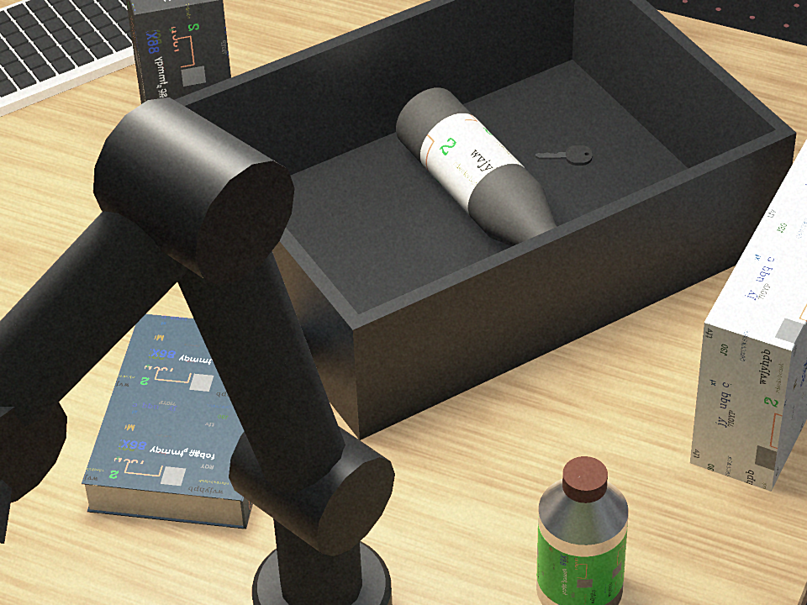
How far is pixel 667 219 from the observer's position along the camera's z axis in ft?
5.462

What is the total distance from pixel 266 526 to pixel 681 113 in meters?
0.517

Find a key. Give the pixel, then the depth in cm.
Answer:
[571, 155], 184.3 cm

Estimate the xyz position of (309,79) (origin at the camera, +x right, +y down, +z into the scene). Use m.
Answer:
(-0.077, -0.184, 1.782)

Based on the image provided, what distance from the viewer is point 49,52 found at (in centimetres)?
194.5

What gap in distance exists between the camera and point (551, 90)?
1.911 m

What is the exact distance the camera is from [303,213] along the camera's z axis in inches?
71.09

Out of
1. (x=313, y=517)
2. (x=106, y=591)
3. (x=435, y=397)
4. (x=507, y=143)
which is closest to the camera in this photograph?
(x=313, y=517)

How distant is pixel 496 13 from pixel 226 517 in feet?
1.755

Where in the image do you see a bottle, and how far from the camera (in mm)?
(474,167), 1757 mm

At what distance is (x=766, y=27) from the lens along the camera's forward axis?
313.8 centimetres

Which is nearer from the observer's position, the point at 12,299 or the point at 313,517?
the point at 313,517

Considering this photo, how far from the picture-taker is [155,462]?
1577 millimetres

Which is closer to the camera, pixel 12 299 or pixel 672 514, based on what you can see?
pixel 672 514

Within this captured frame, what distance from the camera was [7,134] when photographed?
6.208 feet

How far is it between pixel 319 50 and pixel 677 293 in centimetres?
35.3

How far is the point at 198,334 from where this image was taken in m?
1.668

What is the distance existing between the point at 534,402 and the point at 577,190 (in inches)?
9.52

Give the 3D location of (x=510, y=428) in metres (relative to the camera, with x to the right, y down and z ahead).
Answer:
(0.081, 0.095, 1.635)
